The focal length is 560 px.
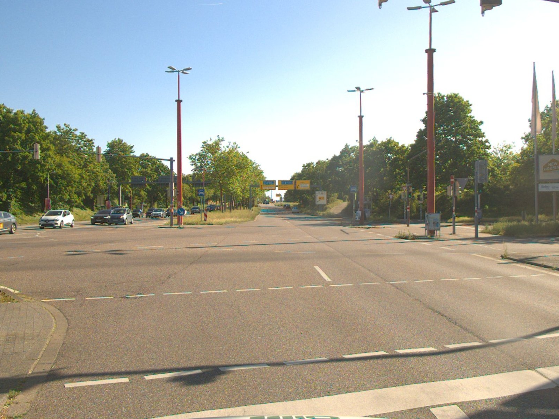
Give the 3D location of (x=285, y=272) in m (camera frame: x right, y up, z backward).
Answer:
(0.16, -1.47, -13.83)

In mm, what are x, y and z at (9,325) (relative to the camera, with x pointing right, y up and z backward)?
(-3631, -1488, -7519)

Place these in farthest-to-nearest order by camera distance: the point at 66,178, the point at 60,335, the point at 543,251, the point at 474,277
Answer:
1. the point at 66,178
2. the point at 543,251
3. the point at 474,277
4. the point at 60,335

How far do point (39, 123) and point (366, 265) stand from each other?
58056 mm

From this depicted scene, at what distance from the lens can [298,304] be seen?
9.26 m

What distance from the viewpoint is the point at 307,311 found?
8.80 m

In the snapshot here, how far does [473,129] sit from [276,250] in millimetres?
53041

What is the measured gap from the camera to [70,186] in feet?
247

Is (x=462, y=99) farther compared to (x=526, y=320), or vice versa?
(x=462, y=99)

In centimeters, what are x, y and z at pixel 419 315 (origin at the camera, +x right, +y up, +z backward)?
(208, -151, -848)

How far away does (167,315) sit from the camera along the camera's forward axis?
8394 millimetres

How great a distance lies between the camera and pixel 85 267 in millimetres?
14672

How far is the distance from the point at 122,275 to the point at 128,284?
59.9 inches

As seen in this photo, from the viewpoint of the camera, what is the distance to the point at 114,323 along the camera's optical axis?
7.68m

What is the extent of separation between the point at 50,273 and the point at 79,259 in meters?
3.70

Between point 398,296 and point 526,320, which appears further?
point 398,296

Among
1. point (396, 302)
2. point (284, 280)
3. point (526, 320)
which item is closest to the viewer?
point (526, 320)

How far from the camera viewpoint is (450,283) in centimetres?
1211

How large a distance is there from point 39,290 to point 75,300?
1.57 meters

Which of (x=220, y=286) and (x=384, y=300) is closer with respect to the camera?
(x=384, y=300)

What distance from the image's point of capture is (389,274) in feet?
44.5

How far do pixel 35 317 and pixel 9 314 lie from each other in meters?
0.54

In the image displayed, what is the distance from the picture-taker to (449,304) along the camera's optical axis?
9.52 meters
